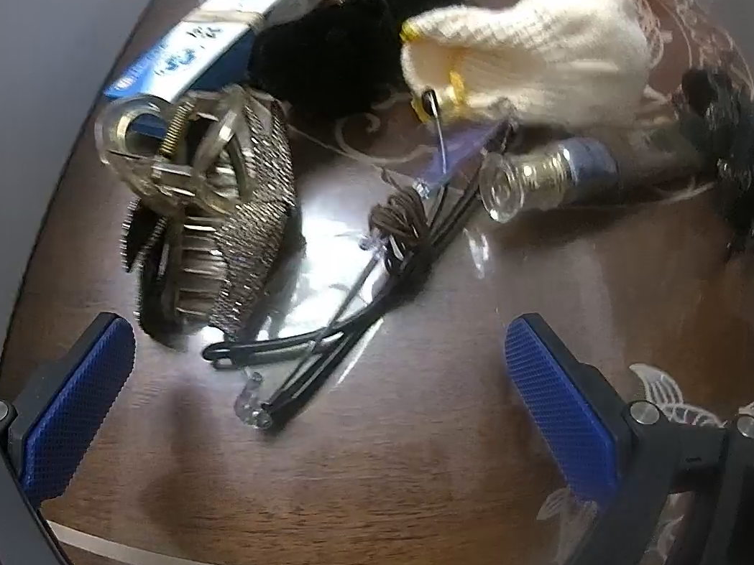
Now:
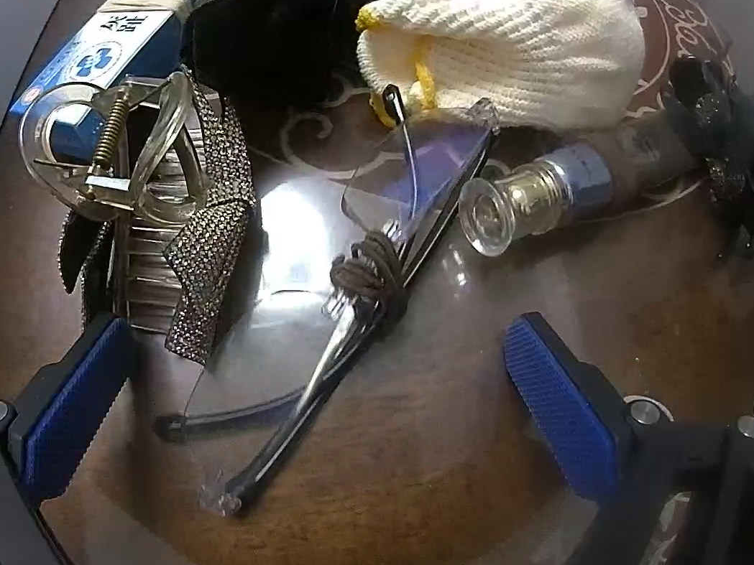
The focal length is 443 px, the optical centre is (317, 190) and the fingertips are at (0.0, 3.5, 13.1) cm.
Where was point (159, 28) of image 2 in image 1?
[238, 37]
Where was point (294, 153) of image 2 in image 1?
[347, 144]
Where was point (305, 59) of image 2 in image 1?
[353, 73]
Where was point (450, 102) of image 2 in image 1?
[477, 103]
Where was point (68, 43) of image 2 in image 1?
[156, 45]
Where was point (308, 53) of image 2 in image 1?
[356, 67]
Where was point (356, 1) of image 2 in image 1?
[398, 21]
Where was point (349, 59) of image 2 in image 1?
[394, 69]
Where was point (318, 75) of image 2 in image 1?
[365, 85]
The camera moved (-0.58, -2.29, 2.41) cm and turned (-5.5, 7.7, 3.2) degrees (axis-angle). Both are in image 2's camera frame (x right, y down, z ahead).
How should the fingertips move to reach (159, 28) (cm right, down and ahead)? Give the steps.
Same point in image 1: (238, 37)
Lens distortion: too large to triangulate
Depth by eye: about 15.2 cm
Right of the camera: about -5.9 cm
Down from the camera: about -6.1 cm
From the fingertips = (right, down, depth) - fingertips = (-5.9, -6.1, 15.2) - (0.0, 3.5, 13.1) = (-5.9, -9.6, 2.1) cm
Between the fingers? no
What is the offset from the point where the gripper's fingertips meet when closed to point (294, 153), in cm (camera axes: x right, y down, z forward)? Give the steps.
Same point in image 1: (347, 144)
Lens distortion: small
Without the rotation = (347, 144) rotated by (5.5, -7.7, -3.2) degrees = (284, 100)
Disparity in y = 100 - 153 = -53 px
Pixels from centre = 100 - 190 = -90 px
Depth = (focal length * move down - pixels from centre * move ahead) / disparity = (443 * (-2.29) - (-90) * 2.41) / (-53) = (-1014.47 - (-216.9)) / (-53) = -797.57 / (-53) = 15.0 cm
Right of the camera = (x - centre x) * depth / focal length = (294 - 317) * 15.0 / 443 = -0.8 cm
Down from the camera = (y - centre y) * depth / focal length = (153 - 190) * 15.0 / 443 = -1.3 cm
From the fingertips = (right, down, depth) - fingertips = (-0.8, -1.3, 15.0) - (0.0, 3.5, 13.1) = (-0.8, -4.8, 1.9) cm
Between the fingers? no
